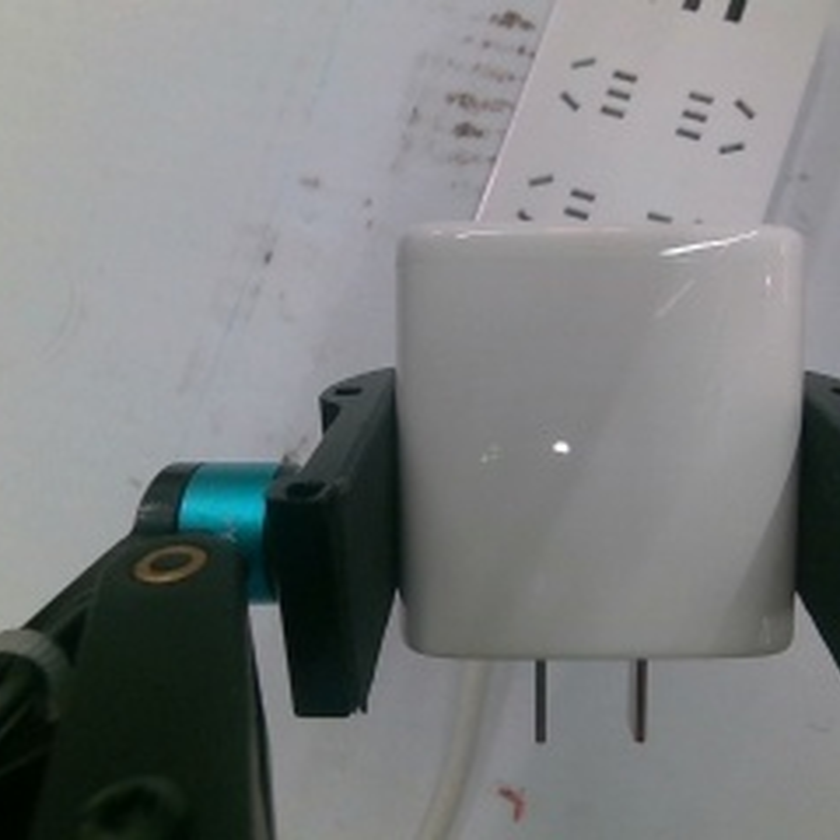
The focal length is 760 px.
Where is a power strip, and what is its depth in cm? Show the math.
Position in the image: (652, 124)
Edge pixels: (516, 112), (796, 112)
Size in the image = 796 - 516 = 280 px
Physical size ≈ 8.9 cm
Depth = focal length × physical size / size in the image = 760 × 8.9 / 280 = 24.2 cm
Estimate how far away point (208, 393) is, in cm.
27.3
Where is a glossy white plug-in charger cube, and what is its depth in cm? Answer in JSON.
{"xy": [607, 572], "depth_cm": 8.9}
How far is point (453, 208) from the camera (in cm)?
27.3
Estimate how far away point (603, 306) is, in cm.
8.6
